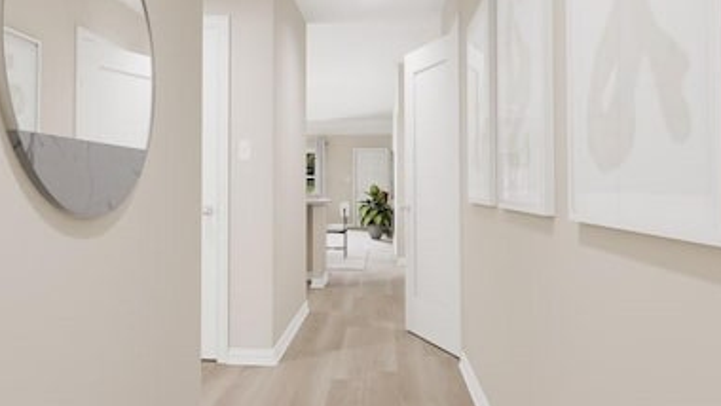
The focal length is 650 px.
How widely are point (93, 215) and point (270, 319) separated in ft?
7.45

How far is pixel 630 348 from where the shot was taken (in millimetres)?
1251

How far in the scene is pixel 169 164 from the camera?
228 centimetres

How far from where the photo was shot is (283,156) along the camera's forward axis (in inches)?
166

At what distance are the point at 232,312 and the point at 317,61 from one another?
13.6 feet

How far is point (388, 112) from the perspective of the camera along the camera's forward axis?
41.0ft

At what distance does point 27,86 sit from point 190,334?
1.46 metres

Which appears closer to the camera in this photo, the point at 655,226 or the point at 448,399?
the point at 655,226

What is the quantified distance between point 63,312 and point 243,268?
7.49 ft

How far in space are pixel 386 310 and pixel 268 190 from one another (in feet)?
6.90

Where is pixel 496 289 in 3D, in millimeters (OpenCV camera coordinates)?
(563, 359, 2778)

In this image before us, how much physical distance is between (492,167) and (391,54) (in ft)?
15.1

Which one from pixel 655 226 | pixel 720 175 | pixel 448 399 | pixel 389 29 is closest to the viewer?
pixel 720 175

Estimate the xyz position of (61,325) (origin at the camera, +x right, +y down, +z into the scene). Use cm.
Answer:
(-73, 30, 154)

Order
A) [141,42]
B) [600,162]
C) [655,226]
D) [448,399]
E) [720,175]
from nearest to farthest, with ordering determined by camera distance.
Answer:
[720,175] → [655,226] → [600,162] → [141,42] → [448,399]

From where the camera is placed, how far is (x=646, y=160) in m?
1.13

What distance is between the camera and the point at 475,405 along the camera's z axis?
3203 millimetres

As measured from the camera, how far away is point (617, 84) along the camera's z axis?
1.26m

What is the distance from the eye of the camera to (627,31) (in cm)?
119

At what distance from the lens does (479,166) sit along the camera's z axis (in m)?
3.10

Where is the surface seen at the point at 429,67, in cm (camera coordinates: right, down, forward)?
(47, -93, 443)

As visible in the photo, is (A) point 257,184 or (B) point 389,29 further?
(B) point 389,29

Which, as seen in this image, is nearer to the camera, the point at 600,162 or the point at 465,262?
the point at 600,162
